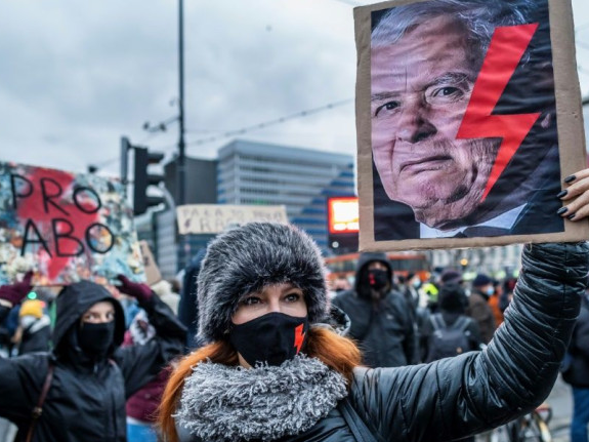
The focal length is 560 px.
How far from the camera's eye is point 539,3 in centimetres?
150

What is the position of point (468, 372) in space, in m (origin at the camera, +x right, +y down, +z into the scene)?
(0.48, 0.41, 1.51)

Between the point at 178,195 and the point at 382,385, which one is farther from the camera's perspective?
the point at 178,195

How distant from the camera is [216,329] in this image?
189 cm

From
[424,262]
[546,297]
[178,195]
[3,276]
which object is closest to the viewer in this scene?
[546,297]

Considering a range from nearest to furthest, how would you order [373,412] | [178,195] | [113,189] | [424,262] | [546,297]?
1. [546,297]
2. [373,412]
3. [113,189]
4. [178,195]
5. [424,262]

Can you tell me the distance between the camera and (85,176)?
4128 mm

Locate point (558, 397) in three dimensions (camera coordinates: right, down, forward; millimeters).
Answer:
(4537, 3024, 9442)

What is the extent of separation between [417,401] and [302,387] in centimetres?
34

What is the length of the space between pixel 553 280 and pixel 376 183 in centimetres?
55

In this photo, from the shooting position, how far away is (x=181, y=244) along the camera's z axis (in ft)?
38.6

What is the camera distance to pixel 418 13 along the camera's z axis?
5.34 ft

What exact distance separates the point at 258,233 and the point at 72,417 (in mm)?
1853

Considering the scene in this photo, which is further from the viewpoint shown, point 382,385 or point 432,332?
point 432,332

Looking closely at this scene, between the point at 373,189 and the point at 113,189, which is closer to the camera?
the point at 373,189

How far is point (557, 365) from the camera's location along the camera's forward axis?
54.8 inches

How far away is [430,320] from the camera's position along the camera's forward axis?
5.67 m

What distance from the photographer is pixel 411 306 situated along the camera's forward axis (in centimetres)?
560

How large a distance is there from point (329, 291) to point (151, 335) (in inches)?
151

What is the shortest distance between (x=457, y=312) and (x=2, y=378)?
3.98 m

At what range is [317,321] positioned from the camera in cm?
193

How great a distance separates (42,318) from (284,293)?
6.76 m

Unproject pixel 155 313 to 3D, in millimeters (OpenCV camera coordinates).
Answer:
(-960, 637, 3888)
